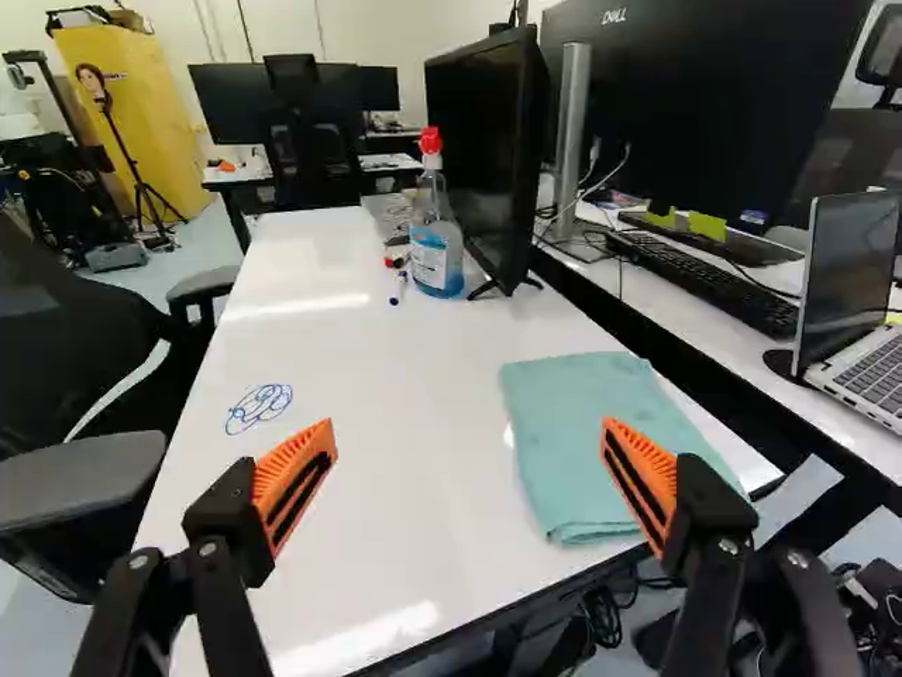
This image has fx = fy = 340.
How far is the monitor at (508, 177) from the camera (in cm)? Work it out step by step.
True size: about 31.6 cm
Endpoints: (475, 45), (528, 257)
Size in the image = sqrt((528 - 475)^2 + (257 - 45)^2) = 219 px
Distance = focal length * true size / size in the image = 340 * 31.6 / 219 = 49.1 cm
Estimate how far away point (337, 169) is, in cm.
135.0
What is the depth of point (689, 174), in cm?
59.7
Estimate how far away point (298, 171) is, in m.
1.245
